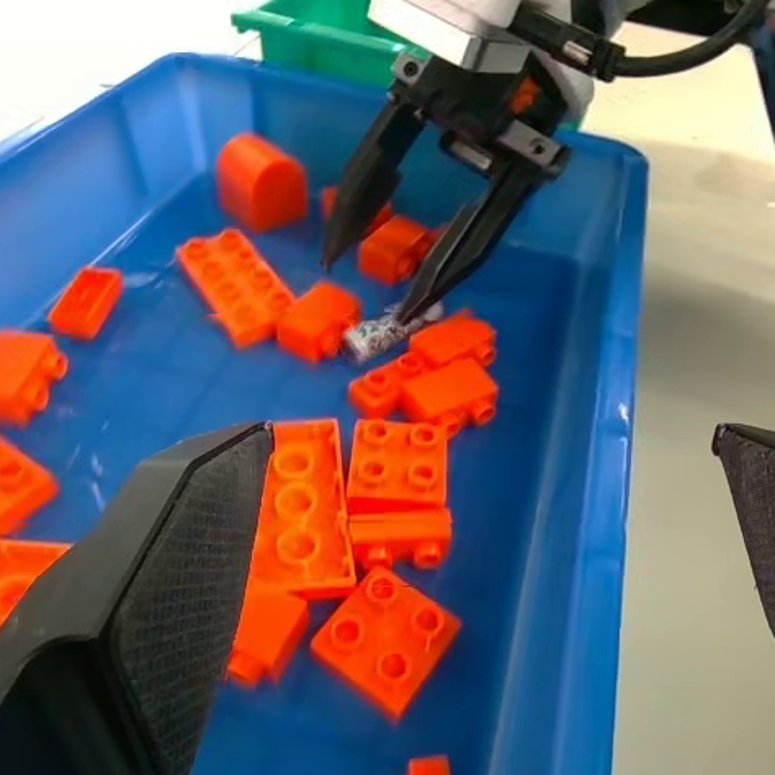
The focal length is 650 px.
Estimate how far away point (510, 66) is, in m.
0.212
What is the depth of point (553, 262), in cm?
30.8
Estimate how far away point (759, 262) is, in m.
0.354
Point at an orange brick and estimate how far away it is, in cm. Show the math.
Position in the image: (388, 636)
Edges: (352, 684), (417, 590)
Size in the image = √((417 − 352)² + (684 − 590)²) = 114 px
True size ≈ 3.0 cm
Depth = focal length × true size ÷ size in the image = 650 × 3.0 ÷ 114 = 17.1 cm
